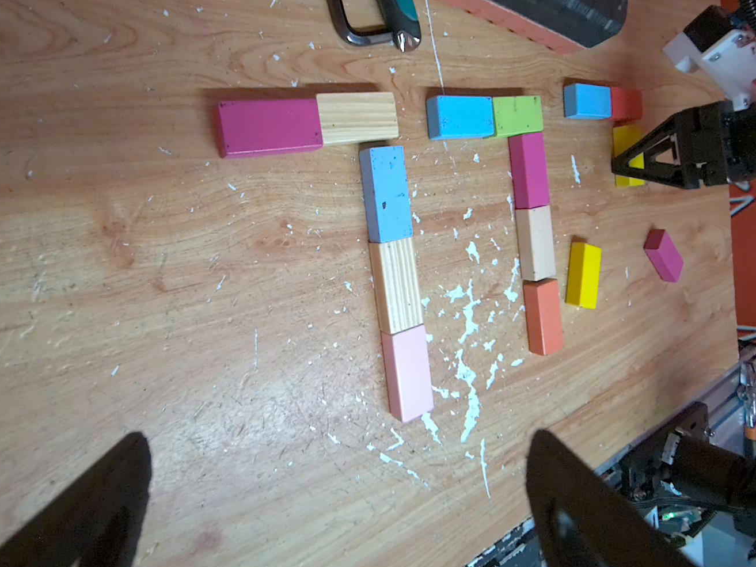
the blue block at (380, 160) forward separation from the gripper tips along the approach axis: 19 cm.
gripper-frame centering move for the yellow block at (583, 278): Right by 24 cm, down by 12 cm.
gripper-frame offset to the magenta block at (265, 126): Left by 4 cm, up by 4 cm, forward by 16 cm.
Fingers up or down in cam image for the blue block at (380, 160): Up.
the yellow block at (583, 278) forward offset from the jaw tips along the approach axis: 25 cm.
